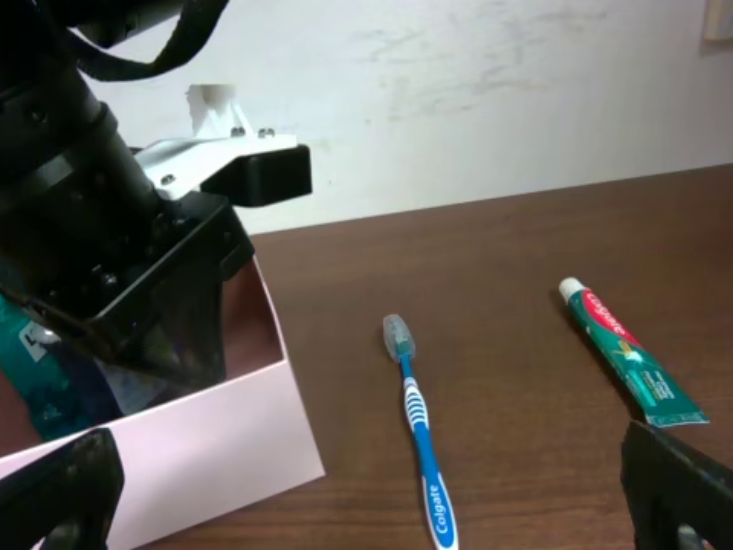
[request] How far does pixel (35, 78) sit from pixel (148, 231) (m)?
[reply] 0.059 metres.
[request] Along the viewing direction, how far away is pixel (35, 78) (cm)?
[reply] 14.0 centimetres.
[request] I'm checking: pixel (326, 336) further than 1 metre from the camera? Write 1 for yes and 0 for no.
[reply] 0
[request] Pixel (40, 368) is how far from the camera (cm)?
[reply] 31.9 centimetres.
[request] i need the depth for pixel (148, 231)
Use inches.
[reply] 7.1 inches.
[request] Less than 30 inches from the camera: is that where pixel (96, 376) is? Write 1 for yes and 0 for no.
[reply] 1
